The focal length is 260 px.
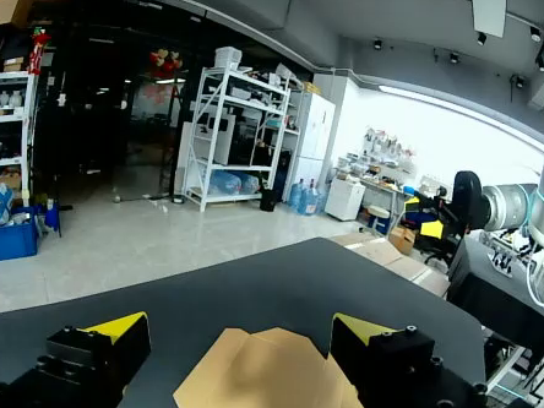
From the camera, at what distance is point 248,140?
11.613 feet

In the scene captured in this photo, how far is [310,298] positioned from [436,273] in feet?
5.187

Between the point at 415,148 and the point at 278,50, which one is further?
the point at 415,148

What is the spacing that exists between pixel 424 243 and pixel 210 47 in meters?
4.278

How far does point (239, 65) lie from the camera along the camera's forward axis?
11.022 feet

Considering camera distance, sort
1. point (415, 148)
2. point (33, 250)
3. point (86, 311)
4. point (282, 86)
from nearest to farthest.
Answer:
point (86, 311) → point (33, 250) → point (282, 86) → point (415, 148)

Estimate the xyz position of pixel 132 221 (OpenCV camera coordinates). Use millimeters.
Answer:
(-1404, 156, 2354)

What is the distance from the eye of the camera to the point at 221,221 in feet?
9.597

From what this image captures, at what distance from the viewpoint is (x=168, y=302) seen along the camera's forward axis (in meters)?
0.411

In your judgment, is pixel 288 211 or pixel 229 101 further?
pixel 288 211

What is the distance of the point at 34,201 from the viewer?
1.599m

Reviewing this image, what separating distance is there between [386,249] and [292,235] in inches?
58.09

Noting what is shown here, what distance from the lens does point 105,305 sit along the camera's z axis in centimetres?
34.8

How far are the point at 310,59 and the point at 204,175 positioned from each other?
3164 mm

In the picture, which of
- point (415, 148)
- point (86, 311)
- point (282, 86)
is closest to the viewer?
point (86, 311)

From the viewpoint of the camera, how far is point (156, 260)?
1.818 metres

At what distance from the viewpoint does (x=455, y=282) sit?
1199 millimetres

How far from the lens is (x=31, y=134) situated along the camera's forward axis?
154.5 cm

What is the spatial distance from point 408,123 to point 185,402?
5305 mm

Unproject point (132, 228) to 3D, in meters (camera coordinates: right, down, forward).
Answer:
(-1.319, 0.218, 2.206)

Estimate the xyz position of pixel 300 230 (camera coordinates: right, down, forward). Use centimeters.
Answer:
(36.3, 33.3, 322.1)

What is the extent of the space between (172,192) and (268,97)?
1.964 m

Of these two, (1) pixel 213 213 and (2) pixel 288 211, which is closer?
(1) pixel 213 213
